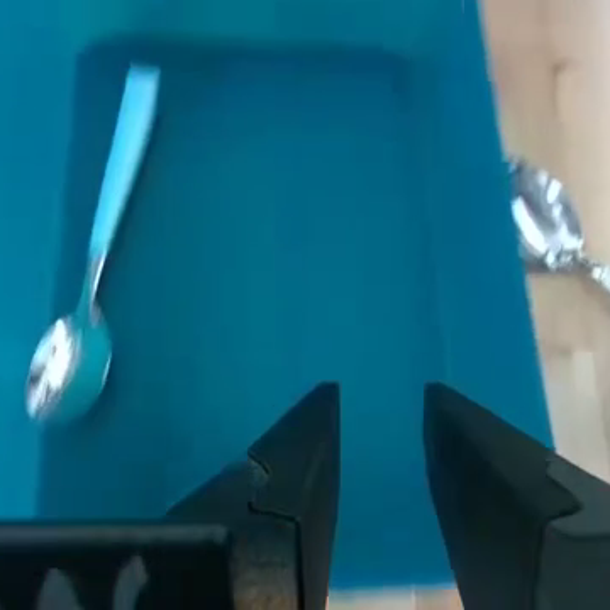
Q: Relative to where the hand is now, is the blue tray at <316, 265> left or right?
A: Left.
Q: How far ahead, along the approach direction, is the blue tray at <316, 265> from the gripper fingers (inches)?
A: 5.4 inches.
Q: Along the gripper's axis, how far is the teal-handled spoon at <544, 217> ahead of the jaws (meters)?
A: 0.151 meters.
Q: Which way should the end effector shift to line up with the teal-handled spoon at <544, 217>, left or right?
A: Right.
